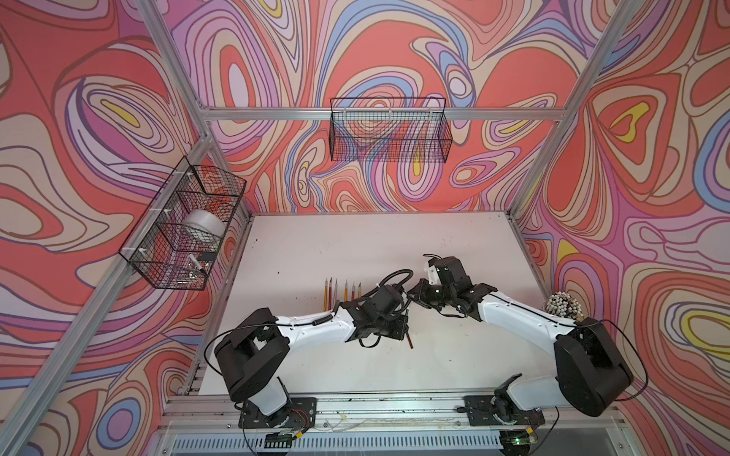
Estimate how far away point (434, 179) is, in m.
1.148
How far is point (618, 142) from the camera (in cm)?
74.0
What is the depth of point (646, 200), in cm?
66.4
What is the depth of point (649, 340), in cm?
66.3
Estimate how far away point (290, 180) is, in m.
1.140
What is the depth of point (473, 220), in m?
1.211
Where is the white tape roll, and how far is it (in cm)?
(202, 223), 75.7 cm
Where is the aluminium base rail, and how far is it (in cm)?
(418, 419), 74.1 cm
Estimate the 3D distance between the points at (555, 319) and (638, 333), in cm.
39.1
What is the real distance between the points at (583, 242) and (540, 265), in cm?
24.4
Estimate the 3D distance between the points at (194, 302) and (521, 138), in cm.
125.6
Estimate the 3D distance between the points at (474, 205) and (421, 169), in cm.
32.8
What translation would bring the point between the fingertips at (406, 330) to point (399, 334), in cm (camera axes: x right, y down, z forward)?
-3.2, -2.2, -9.9
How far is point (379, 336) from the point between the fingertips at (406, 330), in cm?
12.9
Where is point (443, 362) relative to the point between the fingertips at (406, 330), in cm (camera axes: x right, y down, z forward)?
11.2, 10.0, 1.0
